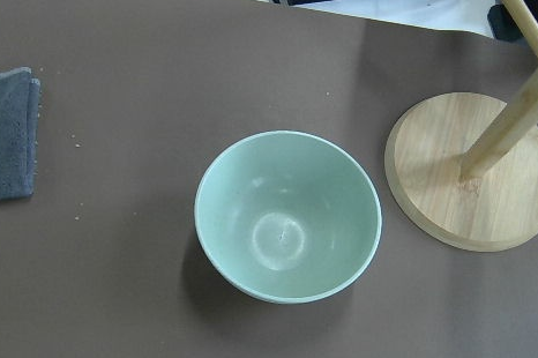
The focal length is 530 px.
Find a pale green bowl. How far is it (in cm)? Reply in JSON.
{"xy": [289, 217], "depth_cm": 42.7}
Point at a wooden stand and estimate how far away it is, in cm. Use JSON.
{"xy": [470, 164], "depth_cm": 44.0}
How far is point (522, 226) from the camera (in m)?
0.438
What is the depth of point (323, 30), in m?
0.514
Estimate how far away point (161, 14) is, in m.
0.512
